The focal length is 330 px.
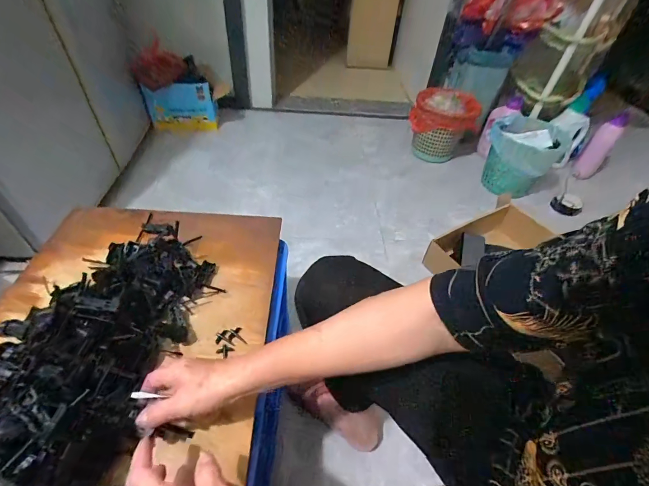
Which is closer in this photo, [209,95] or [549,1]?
[549,1]

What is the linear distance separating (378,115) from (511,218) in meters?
1.093

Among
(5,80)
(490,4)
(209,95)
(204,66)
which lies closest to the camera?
(5,80)

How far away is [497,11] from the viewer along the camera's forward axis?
103.6 cm

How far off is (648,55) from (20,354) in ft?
6.210

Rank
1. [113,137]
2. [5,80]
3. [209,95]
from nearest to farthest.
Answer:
[5,80] < [113,137] < [209,95]

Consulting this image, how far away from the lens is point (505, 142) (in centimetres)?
104.3

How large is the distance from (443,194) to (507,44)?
58.3 centimetres

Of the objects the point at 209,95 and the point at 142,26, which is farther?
the point at 209,95

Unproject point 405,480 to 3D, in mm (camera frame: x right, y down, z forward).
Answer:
(157, 463, 646)

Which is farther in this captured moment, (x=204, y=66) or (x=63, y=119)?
(x=204, y=66)

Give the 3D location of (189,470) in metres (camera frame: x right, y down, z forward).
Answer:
(-0.153, 0.259, 0.376)

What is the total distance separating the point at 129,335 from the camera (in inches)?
16.99

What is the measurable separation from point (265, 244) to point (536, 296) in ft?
1.475

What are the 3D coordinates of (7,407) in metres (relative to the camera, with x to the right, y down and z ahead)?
(-0.302, 0.157, 0.315)

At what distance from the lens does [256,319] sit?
1.687 feet

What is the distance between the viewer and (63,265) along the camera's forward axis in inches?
21.09

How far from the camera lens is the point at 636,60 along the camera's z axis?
1.194m

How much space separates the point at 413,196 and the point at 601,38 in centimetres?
80.0

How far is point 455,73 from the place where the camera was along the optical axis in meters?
1.197

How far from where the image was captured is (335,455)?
2.169 ft

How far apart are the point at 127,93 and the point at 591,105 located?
1.664 m

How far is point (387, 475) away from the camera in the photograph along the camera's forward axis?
65.1cm
